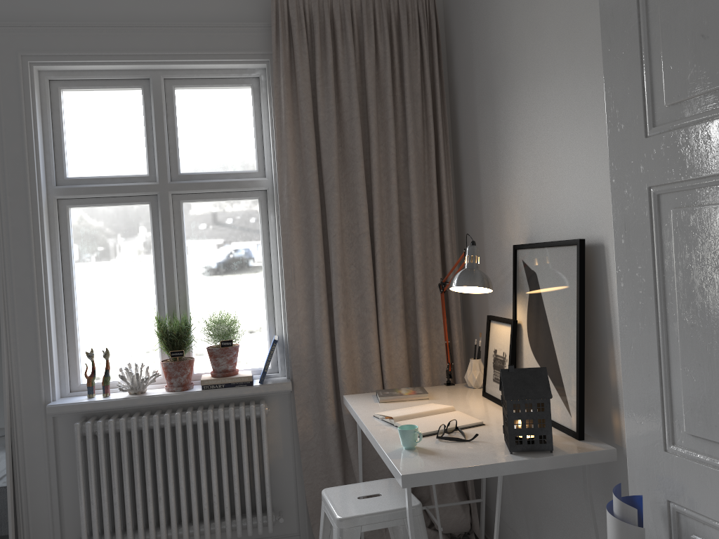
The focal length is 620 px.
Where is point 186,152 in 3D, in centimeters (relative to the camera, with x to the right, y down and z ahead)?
(-85, -56, 305)

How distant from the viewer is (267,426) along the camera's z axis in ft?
9.82

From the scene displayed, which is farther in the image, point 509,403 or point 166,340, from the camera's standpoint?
point 166,340

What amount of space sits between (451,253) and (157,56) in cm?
166

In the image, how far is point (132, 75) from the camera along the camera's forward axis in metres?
2.96

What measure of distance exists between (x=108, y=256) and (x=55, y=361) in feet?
1.75

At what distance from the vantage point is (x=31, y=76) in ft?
9.25

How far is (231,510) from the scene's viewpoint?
9.65 ft

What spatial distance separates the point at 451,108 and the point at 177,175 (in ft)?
4.57

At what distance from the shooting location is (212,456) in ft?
9.25

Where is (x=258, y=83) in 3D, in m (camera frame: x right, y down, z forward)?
(-0.50, -0.91, 3.09)

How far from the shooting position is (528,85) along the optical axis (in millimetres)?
2282

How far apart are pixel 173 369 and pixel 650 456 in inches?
81.6

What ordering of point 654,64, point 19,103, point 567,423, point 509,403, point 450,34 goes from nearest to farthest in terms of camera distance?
point 654,64 → point 509,403 → point 567,423 → point 19,103 → point 450,34

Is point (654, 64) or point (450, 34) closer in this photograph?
point (654, 64)

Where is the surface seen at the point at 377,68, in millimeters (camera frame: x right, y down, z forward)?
(87, -966, 3022)

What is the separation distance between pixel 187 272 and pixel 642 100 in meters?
2.24

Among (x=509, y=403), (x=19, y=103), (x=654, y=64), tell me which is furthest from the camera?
(x=19, y=103)

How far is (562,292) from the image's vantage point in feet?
6.61

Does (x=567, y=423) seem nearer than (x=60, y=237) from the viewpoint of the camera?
Yes

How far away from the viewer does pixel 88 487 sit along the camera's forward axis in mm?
2805

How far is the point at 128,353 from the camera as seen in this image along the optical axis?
3.00m

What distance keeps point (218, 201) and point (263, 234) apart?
27 cm
